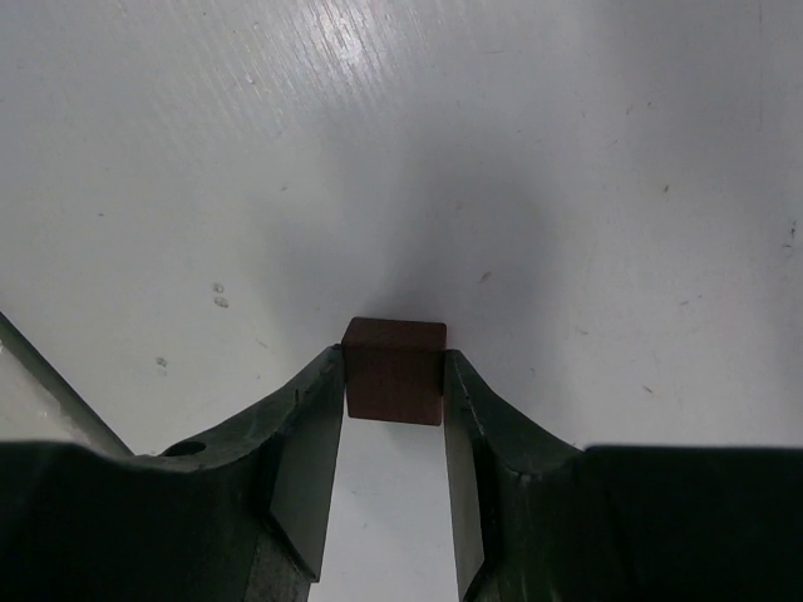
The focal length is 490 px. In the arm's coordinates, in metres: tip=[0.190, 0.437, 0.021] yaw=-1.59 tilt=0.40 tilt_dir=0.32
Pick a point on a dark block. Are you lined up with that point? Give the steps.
Dark block: pixel (395, 361)
Spot straight below the gripper: (394, 359)
Offset right in the image ~ 0.002 m
Offset up in the image ~ 0.004 m
Image right, in the arm's axes = (cos(yaw), sin(yaw)) = (cos(-1.59), sin(-1.59)) = (-0.019, -1.000)
Image up, in the arm's axes = (-sin(yaw), cos(yaw)) = (1.000, -0.019)
Move = offset right * image right + offset up * image up = 0.002 * (-0.019, -1.000) + 0.004 * (1.000, -0.019) = (0.004, -0.002) m
New position = tip + move = (0.190, 0.437) + (0.004, -0.002) = (0.194, 0.435) m
Length of the move = sqrt(0.004**2 + (-0.002)**2) = 0.004 m
Lined up (within 0.02 m)? 0.004 < 0.02, so yes
